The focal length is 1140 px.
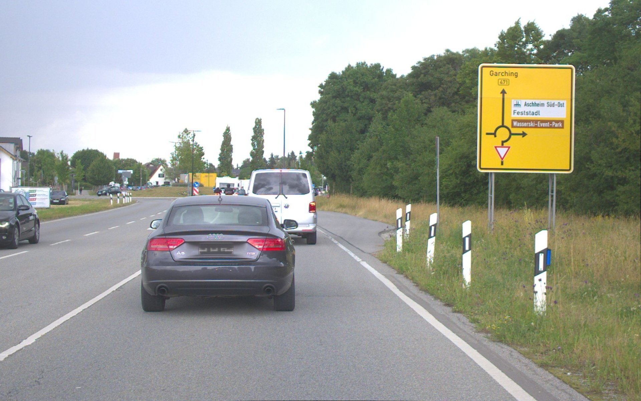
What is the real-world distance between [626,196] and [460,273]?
24.0 m

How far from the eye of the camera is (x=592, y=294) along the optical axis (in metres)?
15.9

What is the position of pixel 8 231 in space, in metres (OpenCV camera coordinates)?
(-7.73, 0.86, 28.52)

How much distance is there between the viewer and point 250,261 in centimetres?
1275

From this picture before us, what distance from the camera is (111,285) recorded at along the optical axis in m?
17.5

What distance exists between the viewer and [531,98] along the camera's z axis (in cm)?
3115

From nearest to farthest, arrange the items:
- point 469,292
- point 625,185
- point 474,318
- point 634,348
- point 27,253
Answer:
point 634,348, point 474,318, point 469,292, point 27,253, point 625,185

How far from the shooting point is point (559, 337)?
11322mm

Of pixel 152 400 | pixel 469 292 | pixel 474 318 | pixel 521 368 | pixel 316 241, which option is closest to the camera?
pixel 152 400

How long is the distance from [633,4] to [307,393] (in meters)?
60.9

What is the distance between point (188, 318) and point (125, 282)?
17.0 ft

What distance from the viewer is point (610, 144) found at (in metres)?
42.6

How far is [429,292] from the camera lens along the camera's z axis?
16.8 meters

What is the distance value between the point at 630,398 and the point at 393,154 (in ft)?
230

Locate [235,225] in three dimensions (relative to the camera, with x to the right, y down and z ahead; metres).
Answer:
(-0.94, 0.32, 12.94)

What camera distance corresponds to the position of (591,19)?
7832cm

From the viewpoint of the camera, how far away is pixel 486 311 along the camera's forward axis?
14.1m

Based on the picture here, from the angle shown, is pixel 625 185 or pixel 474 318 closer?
pixel 474 318

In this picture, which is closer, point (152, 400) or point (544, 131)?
point (152, 400)

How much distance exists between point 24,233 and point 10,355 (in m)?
19.3

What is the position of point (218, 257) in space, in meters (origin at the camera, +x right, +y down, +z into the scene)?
(-1.11, 0.67, 12.69)

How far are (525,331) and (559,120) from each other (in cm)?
2099

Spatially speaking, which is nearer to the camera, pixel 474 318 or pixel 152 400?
pixel 152 400
